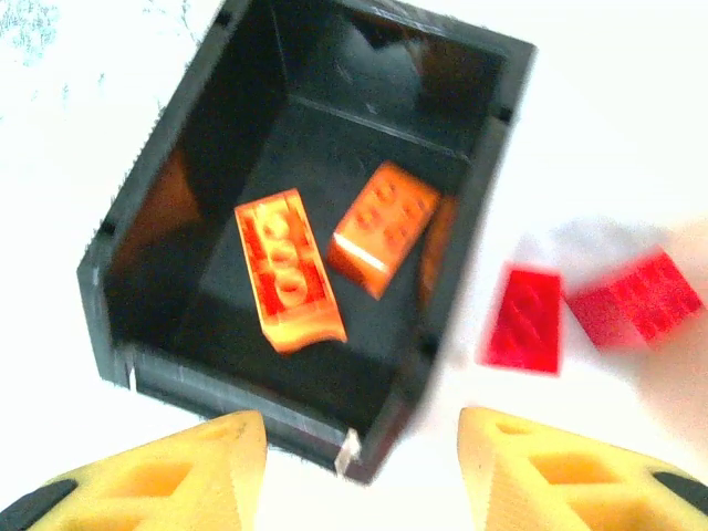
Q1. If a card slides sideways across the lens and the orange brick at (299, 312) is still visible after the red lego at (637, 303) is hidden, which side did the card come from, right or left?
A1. Right

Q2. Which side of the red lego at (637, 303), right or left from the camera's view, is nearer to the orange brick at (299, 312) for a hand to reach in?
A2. Left

